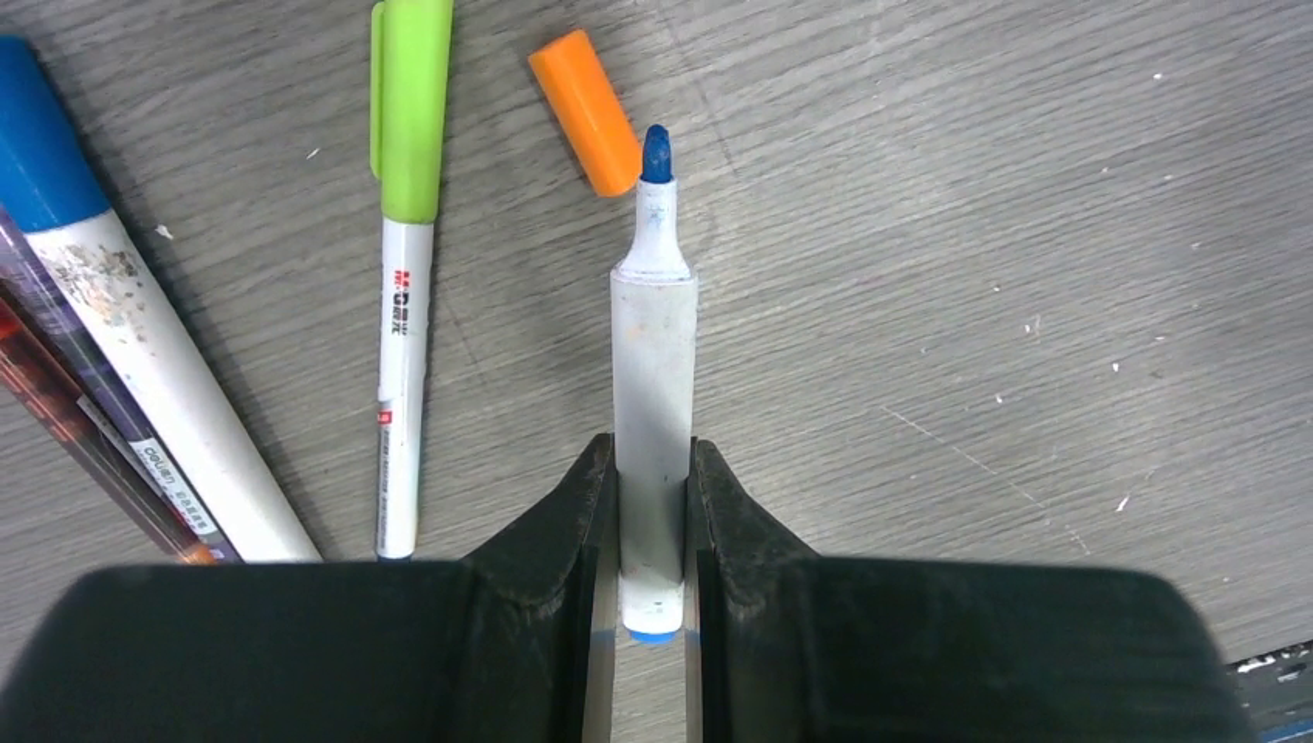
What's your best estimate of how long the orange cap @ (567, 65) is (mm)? 30 mm
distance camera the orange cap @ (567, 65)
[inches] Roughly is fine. 5 in
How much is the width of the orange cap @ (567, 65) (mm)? 12 mm
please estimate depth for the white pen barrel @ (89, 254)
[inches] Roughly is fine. 5 in
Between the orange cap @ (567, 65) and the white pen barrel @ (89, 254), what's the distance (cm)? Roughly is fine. 10 cm
